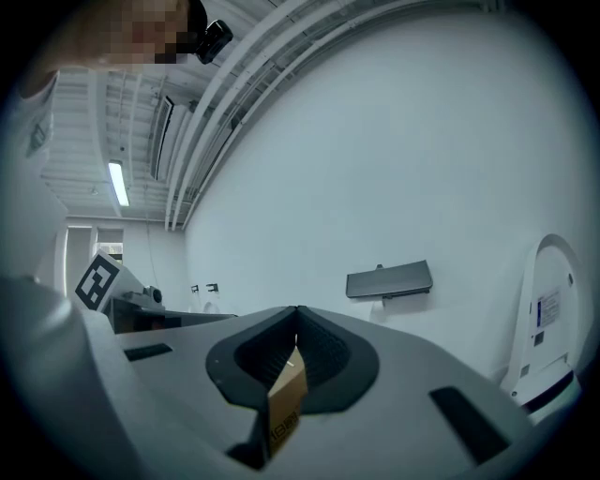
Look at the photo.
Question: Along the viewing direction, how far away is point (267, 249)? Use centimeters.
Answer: ~88.0 cm.

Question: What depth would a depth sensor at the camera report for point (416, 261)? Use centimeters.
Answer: ~40.0 cm.

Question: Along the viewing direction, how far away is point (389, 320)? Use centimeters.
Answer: ~44.4 cm.

